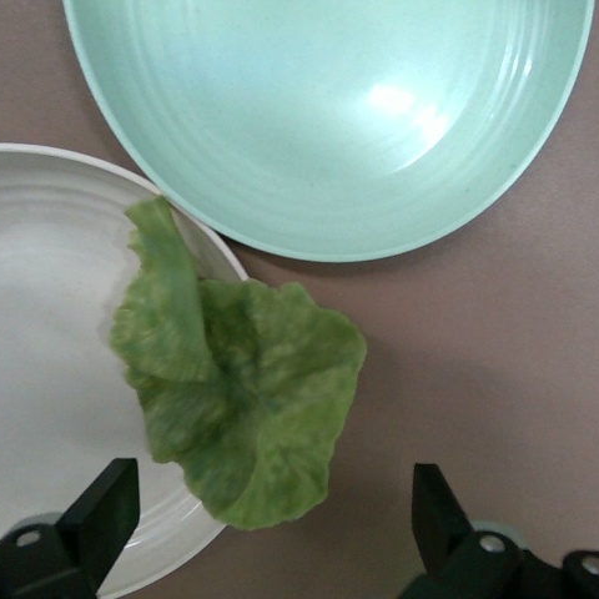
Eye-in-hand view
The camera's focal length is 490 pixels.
the beige plate @ (5, 376) distance from fingertips (cm): 13.2
the lettuce @ (242, 399) vert. offset from the gripper axis, wrist cam (cm; positive means up): 1.7
lateral correction for the lettuce @ (242, 399): left
remaining TCP advance to the lettuce @ (242, 399) (cm): 4.6
